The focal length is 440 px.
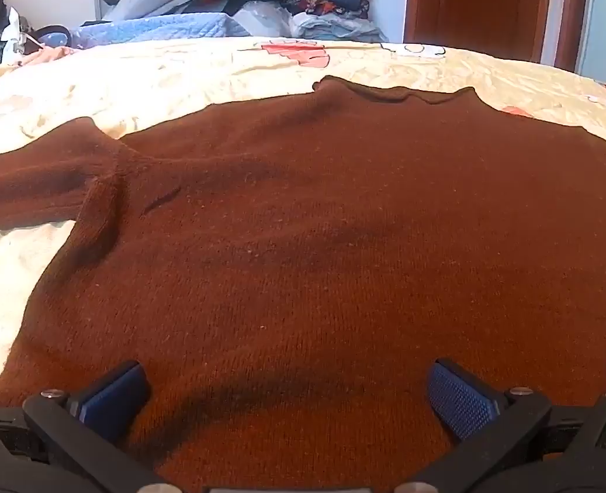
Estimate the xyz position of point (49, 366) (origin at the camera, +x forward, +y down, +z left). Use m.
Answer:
(0.140, 0.044, 0.094)

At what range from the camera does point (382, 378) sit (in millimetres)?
144

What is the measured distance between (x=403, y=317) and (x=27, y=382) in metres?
0.145

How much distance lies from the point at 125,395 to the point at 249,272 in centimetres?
8.0

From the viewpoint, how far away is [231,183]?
9.70 inches

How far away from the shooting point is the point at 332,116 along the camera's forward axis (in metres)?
0.342

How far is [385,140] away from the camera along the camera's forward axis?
1.011 ft

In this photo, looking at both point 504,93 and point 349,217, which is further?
point 504,93

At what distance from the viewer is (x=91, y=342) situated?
0.505 ft

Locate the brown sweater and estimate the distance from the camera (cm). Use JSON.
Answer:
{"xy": [324, 235], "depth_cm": 20.4}

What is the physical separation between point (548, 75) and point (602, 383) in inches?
24.20

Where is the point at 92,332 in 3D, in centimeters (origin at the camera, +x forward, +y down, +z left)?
(15.8, 3.4, 8.4)

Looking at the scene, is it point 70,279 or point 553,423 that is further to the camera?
point 70,279

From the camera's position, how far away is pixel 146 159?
0.247 meters

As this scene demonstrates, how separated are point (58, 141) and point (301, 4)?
1.882 meters

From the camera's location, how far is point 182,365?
14.6 centimetres

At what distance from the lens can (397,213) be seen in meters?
0.226

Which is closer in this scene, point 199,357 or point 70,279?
point 199,357
